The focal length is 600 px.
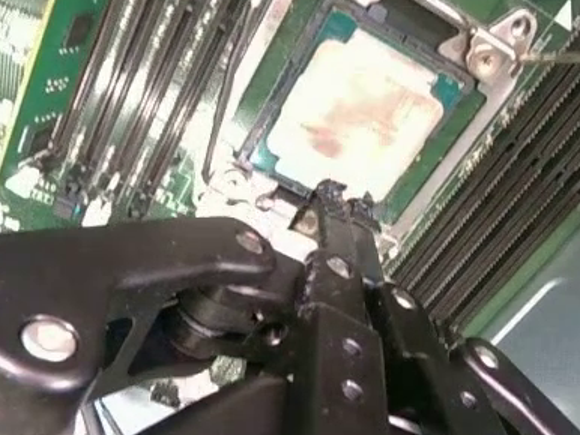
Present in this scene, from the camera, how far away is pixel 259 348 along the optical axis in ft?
0.365

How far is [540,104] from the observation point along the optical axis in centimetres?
18.3

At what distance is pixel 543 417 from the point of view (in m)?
0.104

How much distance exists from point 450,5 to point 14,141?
0.124 meters

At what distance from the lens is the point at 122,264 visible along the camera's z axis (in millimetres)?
89

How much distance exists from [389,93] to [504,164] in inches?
1.84

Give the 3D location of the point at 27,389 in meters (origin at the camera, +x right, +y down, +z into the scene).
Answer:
(-0.028, 0.018, 0.063)

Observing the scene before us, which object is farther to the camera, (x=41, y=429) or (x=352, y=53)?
(x=352, y=53)

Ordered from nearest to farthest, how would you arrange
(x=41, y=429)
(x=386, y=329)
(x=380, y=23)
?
(x=41, y=429)
(x=386, y=329)
(x=380, y=23)

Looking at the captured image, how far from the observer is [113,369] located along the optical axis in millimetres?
93

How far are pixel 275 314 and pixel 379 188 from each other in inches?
3.57

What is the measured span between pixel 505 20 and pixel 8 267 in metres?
0.150

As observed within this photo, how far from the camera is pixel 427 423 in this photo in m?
0.089

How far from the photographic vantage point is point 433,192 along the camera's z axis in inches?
7.86

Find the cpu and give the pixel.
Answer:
(355, 116)

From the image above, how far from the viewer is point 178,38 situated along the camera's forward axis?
17.5cm

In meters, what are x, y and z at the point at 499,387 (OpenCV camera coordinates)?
(0.039, 0.032, 0.108)

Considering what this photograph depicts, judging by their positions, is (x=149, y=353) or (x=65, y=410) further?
(x=149, y=353)
